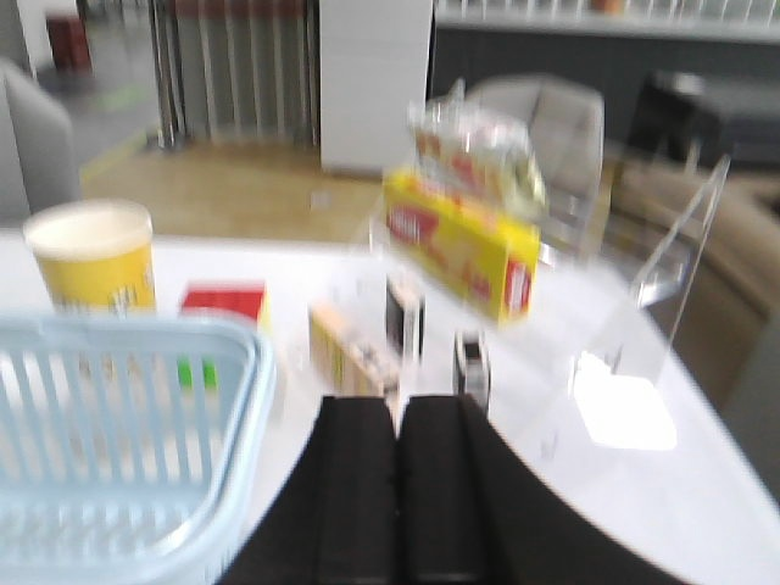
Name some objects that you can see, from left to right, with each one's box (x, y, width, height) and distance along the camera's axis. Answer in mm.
- light blue plastic basket: [0, 317, 275, 268]; 507 mm
- yellow and white cup: [23, 200, 132, 114]; 564 mm
- green object: [178, 358, 39, 33]; 477 mm
- red box: [182, 284, 85, 39]; 663 mm
- yellow and red box: [384, 169, 156, 153]; 520 mm
- small black and white box: [385, 277, 39, 84]; 566 mm
- plastic snack bag: [410, 84, 137, 138]; 535 mm
- small black and white box: [453, 332, 38, 80]; 497 mm

